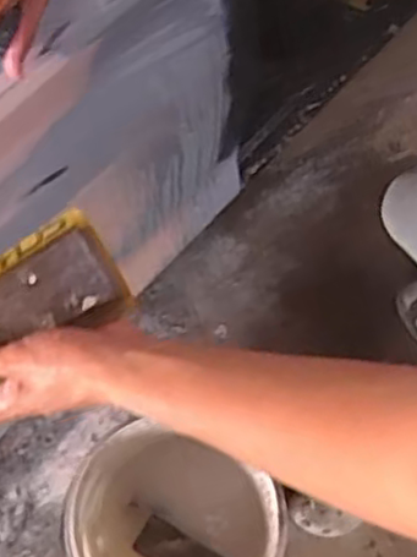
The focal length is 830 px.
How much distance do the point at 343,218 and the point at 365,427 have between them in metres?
1.134

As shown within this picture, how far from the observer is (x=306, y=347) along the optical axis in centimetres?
157.9

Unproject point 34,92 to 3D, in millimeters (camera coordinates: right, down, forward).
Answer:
(-132, -142, 621)

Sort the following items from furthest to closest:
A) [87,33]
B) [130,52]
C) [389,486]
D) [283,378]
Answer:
[130,52]
[87,33]
[283,378]
[389,486]

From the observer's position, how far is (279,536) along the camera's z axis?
3.689ft

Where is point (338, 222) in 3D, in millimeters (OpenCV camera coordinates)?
(243, -106, 1558)

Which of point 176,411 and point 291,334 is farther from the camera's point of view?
point 291,334

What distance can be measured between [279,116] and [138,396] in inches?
36.17

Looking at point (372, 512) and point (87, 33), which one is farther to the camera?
point (87, 33)

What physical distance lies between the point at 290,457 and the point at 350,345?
115.5 centimetres

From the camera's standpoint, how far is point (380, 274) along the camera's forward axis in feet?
5.191

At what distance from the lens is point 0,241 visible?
0.739 meters

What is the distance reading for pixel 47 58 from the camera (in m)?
0.606

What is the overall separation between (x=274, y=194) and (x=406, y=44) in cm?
39.4

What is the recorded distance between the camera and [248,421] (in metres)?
0.484

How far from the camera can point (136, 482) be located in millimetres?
1322

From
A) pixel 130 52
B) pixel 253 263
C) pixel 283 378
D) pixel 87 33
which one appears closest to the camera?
pixel 283 378

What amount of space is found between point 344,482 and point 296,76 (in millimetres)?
1037

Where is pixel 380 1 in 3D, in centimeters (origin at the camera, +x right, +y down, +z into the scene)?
(29.8, -47.9, 142.7)

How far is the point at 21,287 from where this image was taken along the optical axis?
1.914 ft

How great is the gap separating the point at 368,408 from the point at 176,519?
0.917m

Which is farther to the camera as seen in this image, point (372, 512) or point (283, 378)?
point (283, 378)

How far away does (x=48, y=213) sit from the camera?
761 millimetres
